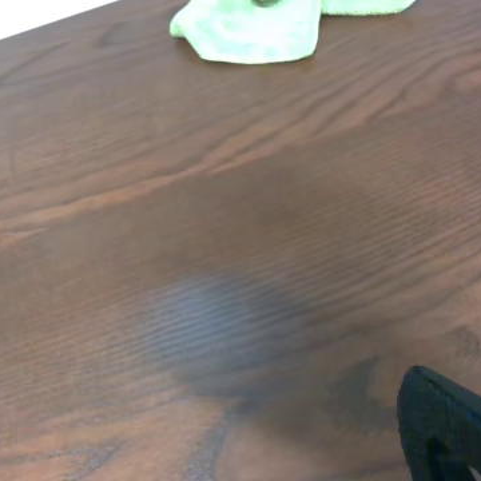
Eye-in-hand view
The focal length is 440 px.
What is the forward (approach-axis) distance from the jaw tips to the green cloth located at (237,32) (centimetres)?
Looks like 41.9 centimetres.

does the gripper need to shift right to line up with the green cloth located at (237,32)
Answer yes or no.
yes

